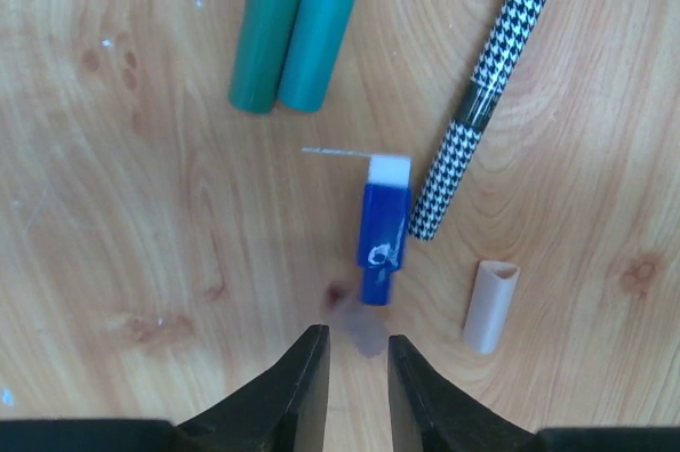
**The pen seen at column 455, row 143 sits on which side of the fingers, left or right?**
I'm going with right.

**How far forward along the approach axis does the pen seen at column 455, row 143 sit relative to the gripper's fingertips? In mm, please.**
It's 32 millimetres.

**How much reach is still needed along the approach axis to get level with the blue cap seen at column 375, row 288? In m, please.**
0.014 metres more.

